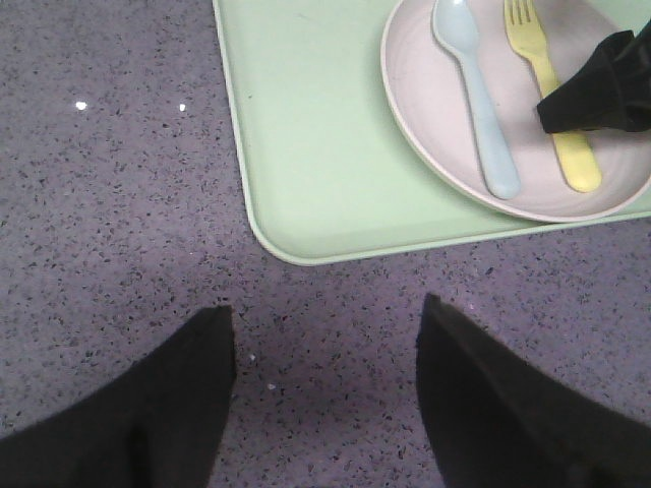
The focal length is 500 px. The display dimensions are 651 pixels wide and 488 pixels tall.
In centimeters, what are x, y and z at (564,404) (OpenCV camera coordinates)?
(3.5, 2.7, 7.4)

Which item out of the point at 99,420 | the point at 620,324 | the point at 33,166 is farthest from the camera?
the point at 620,324

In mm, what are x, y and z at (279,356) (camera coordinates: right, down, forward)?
(-25, 71, 262)

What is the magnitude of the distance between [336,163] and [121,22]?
0.542 feet

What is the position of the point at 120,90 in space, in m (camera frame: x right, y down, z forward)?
(-0.125, -0.079, 0.304)

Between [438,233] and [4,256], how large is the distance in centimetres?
23.7

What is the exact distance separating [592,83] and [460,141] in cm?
8.0

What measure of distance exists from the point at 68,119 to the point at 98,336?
0.128 metres

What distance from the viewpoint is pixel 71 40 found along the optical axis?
12.24 inches

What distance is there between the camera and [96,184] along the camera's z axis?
0.915 ft

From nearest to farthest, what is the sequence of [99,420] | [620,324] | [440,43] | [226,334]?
1. [99,420]
2. [226,334]
3. [620,324]
4. [440,43]

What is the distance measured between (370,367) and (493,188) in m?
0.133

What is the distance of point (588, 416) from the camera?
0.230ft

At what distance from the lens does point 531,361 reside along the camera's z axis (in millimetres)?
286

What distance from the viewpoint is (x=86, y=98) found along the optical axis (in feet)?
0.978

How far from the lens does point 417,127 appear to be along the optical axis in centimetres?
32.1

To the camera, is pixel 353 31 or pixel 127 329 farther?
pixel 353 31

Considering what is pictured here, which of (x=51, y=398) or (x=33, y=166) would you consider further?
(x=33, y=166)

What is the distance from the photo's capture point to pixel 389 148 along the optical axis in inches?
12.63

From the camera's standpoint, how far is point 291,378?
0.259 metres

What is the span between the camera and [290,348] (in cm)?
26.5

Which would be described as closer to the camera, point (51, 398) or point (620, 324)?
point (51, 398)
